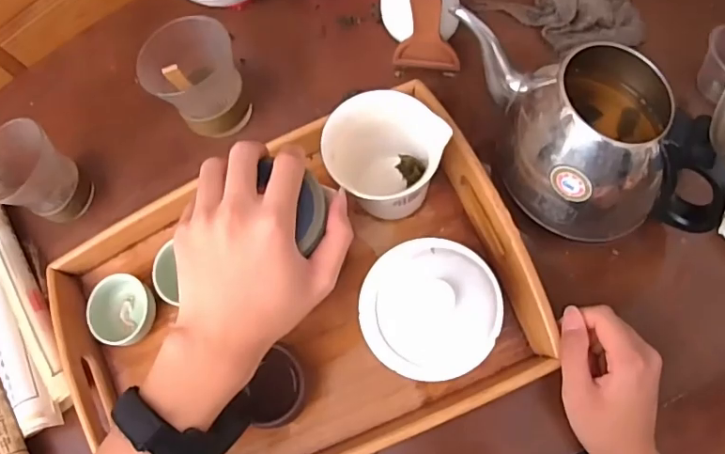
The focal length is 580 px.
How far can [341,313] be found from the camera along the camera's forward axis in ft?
1.462

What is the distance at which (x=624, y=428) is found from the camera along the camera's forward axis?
35.5 cm

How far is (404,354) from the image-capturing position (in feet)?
1.216

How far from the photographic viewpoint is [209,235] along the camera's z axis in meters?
0.327

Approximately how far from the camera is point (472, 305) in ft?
1.211

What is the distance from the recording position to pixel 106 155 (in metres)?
0.523

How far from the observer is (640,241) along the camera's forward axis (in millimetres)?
447

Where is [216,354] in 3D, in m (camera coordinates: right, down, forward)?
(-0.084, 0.072, 0.321)

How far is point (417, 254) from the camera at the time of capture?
38.9cm

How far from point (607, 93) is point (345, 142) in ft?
0.711

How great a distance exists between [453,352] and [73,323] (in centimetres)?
31.0

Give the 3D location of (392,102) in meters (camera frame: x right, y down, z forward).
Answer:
(0.021, -0.088, 0.399)

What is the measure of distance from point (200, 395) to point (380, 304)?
0.132 meters

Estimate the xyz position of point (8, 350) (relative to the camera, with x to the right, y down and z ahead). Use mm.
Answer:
(-317, 96, 439)

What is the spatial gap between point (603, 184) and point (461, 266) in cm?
12.5

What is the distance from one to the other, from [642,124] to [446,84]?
0.172 meters

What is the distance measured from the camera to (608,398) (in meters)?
0.357
